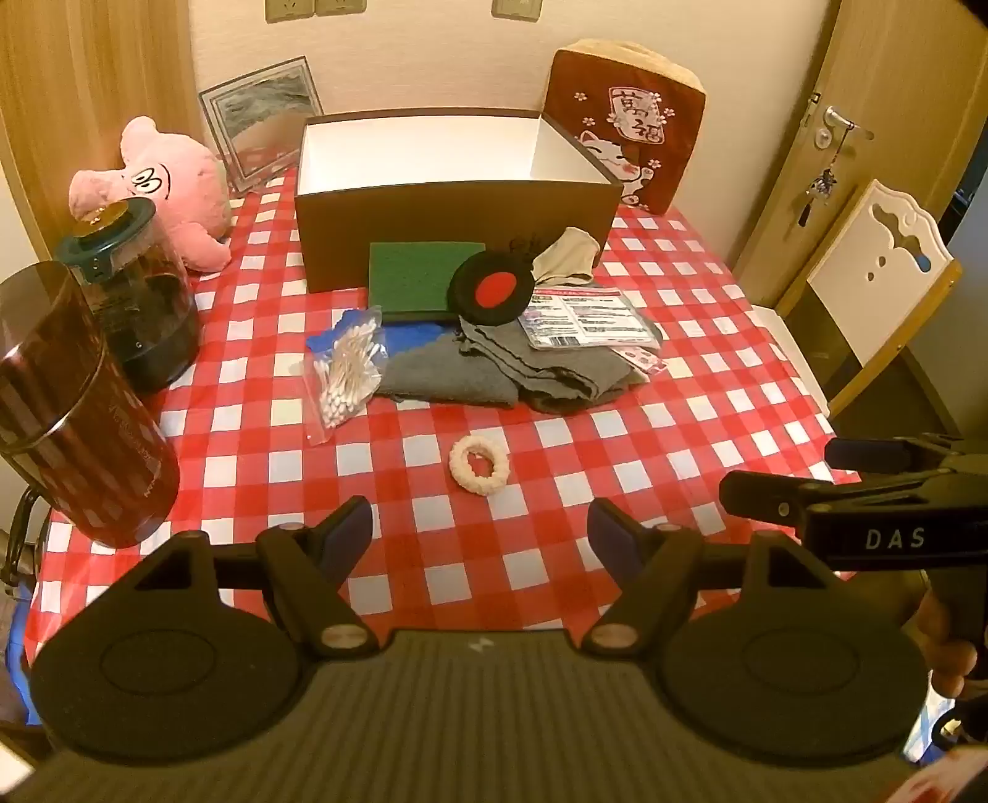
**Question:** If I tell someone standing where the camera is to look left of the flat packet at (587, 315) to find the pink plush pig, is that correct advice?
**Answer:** Yes

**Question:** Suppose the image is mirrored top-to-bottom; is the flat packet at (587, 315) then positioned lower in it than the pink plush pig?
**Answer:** No

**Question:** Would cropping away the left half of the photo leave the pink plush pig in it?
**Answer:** No

